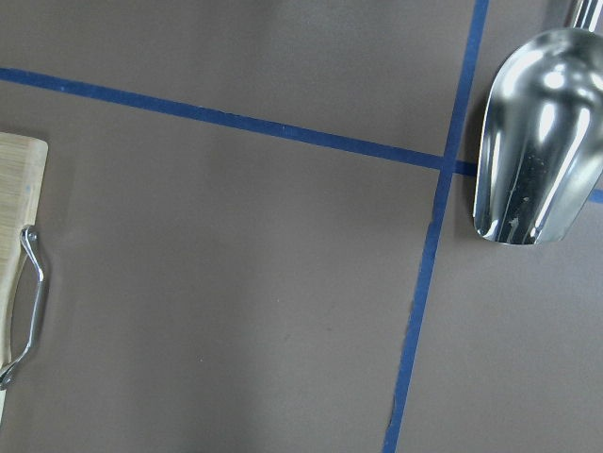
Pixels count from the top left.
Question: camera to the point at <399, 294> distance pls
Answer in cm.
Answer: 32.9 cm

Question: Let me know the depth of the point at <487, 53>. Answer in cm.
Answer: 32.6 cm

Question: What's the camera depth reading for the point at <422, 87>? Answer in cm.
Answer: 32.5 cm

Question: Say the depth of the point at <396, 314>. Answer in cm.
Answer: 32.9 cm

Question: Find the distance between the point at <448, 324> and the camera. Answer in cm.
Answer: 33.1 cm

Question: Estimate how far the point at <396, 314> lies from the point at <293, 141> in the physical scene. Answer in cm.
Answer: 15.1 cm

